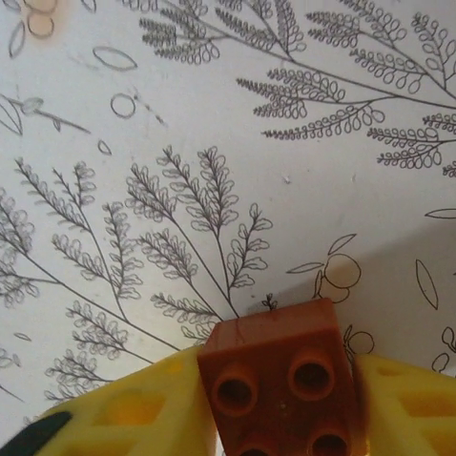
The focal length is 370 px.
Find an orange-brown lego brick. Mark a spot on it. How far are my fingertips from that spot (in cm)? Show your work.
Where the fingertips would meet: at (286, 370), depth ≈ 9.3 cm
Orange-brown lego brick: at (275, 372), depth ≈ 8.0 cm
Forward = object depth − fingertip depth = 8.0 − 9.3 = -1.3 cm
Right of the fingertips ≈ -0.3 cm
Down from the fingertips ≈ -0.5 cm
Straight-line distance = √(forward² + right² + down²) = √((-1.3)² + (-0.3)² + (-0.5)²) = 1.4 cm
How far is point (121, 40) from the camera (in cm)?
9.0
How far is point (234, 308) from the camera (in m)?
0.099
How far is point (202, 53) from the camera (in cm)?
8.9
